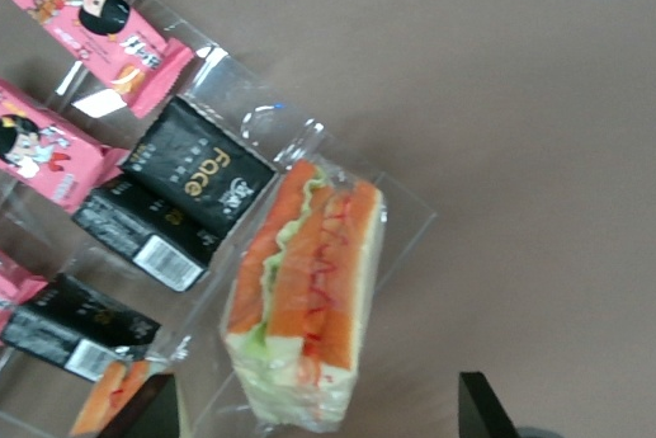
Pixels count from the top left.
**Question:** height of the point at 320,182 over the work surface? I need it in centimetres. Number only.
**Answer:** 17

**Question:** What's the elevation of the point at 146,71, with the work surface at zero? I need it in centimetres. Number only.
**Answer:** 6

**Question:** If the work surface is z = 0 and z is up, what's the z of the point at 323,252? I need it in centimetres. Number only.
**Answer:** 22

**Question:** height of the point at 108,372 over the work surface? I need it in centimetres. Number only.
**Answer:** 15

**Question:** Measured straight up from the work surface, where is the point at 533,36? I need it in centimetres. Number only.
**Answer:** 0

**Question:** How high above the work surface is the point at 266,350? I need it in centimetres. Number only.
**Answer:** 25

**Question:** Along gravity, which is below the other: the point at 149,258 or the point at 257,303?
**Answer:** point at 149,258

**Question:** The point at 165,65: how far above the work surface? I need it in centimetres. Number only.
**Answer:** 6

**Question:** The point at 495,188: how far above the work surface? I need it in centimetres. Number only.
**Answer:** 0

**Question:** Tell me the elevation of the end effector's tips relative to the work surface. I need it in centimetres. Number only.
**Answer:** 27

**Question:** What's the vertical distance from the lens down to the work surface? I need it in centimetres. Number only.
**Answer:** 41

